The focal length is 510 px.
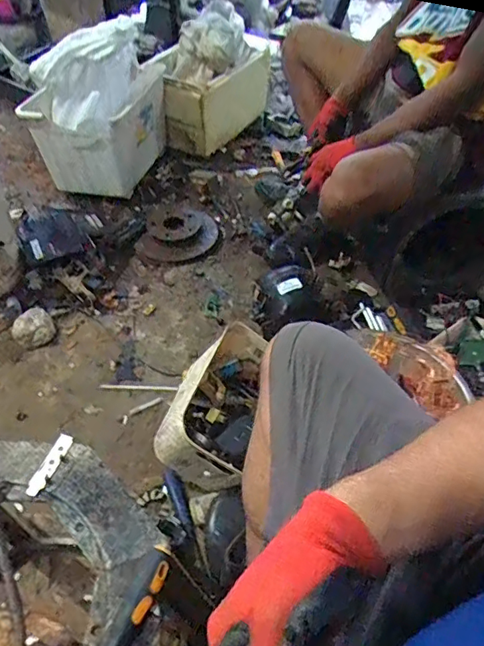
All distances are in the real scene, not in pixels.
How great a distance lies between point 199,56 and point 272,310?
3.061 feet

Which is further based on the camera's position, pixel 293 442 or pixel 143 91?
pixel 143 91

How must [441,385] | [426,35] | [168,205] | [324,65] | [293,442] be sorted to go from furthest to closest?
[168,205]
[324,65]
[426,35]
[441,385]
[293,442]

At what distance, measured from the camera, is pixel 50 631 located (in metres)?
0.716

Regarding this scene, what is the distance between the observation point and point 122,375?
111.7cm

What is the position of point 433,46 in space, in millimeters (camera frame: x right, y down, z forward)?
(410, -593, 1083)

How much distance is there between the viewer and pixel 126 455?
983 mm

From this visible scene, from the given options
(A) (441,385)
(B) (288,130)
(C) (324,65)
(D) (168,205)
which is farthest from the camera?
(B) (288,130)

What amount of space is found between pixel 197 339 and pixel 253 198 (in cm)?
56.7

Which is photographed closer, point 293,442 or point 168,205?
point 293,442

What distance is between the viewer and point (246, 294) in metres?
1.295

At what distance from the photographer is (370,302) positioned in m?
1.342

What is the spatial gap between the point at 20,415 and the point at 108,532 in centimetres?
57.5

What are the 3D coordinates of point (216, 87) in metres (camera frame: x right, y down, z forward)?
(-0.082, -0.759, 1.627)

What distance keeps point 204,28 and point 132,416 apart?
1174 mm

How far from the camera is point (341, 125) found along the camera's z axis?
4.217ft

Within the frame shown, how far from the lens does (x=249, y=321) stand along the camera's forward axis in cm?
118.5

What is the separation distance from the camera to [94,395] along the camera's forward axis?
107.6cm

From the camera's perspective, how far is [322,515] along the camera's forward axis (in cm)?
33.9

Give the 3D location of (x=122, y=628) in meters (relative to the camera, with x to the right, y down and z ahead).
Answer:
(-0.113, 0.289, 0.479)

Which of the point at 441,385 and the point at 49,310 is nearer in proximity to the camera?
the point at 441,385

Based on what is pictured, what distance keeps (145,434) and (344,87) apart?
0.884m

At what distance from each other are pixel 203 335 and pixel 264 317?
0.493 ft
